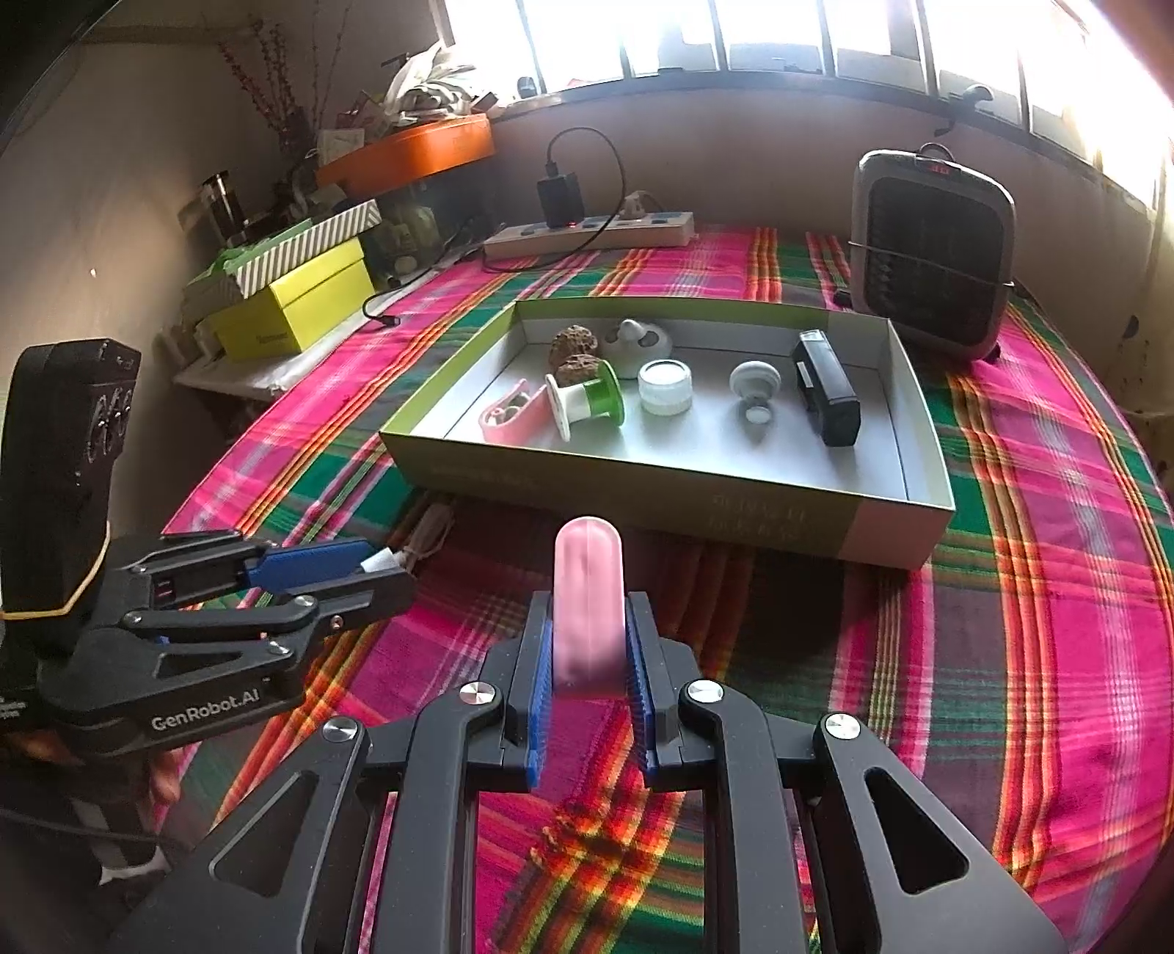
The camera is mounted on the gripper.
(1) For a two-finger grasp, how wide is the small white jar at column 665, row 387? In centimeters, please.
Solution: 2.7 centimeters
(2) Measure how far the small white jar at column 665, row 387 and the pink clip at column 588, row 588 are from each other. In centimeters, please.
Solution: 13.3 centimeters
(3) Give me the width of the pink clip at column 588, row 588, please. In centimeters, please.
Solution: 1.7 centimeters
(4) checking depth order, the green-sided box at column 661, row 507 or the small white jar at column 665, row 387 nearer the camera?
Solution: The green-sided box
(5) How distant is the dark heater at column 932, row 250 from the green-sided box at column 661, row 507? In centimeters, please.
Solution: 24.1 centimeters
